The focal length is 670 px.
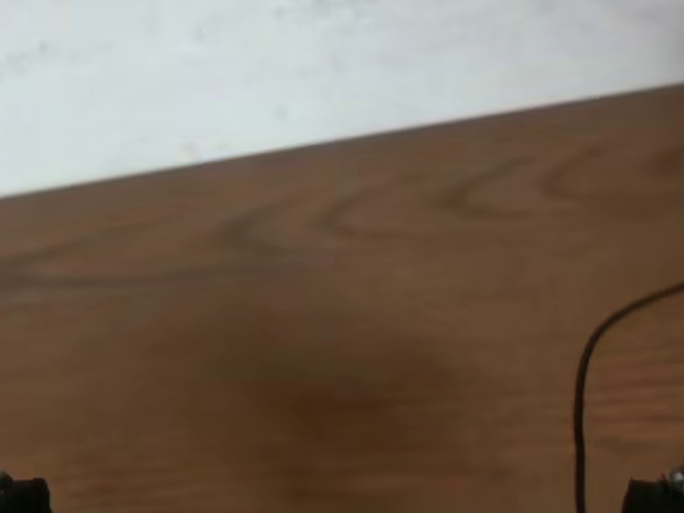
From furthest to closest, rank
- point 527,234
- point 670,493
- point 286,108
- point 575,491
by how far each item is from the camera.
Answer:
point 286,108, point 527,234, point 575,491, point 670,493

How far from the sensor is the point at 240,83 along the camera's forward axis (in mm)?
594

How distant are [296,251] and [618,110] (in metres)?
0.351

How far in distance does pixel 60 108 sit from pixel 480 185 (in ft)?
1.230

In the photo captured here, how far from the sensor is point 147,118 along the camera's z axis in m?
0.606

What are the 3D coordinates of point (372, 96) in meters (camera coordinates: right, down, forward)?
(0.029, -0.149, 0.629)

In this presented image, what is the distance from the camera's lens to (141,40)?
549 mm

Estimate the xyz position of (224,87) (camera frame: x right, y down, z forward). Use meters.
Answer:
(-0.104, -0.148, 0.595)

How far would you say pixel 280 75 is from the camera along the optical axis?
1.952ft

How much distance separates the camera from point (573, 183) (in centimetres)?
60.4

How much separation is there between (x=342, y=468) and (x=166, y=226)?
0.911 feet

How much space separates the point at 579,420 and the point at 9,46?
0.518m

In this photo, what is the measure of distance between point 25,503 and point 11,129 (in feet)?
1.869

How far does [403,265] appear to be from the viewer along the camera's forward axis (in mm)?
559

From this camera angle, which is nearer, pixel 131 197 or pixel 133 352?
pixel 133 352

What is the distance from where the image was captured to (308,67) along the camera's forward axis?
59.3 centimetres

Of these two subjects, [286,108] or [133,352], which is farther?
[286,108]

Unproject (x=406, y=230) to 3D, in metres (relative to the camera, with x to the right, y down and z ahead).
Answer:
(0.055, -0.022, 0.582)

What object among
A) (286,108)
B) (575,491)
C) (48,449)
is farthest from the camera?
(286,108)

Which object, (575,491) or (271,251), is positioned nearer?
(575,491)

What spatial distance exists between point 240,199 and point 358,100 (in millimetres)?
143

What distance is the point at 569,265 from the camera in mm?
548

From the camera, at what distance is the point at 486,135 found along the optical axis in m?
0.650
